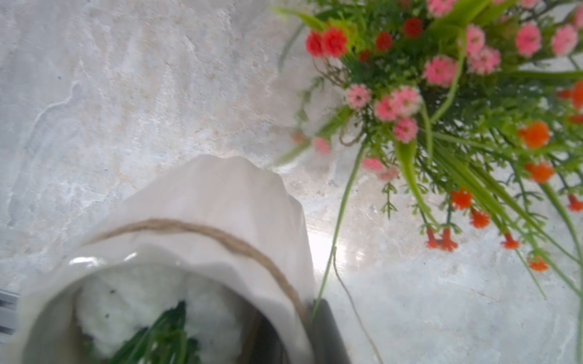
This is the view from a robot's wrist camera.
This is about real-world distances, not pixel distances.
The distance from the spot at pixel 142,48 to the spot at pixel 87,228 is 7.3 inches.
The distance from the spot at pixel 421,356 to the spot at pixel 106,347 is 12.6 inches.
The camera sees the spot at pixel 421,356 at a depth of 12.4 inches.
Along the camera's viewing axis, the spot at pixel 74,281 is 3.4 inches out.
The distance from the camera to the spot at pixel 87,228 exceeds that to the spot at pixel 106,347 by 8.1 inches.
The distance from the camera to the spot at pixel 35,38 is 10.7 inches.
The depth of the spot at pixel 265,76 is 10.5 inches.
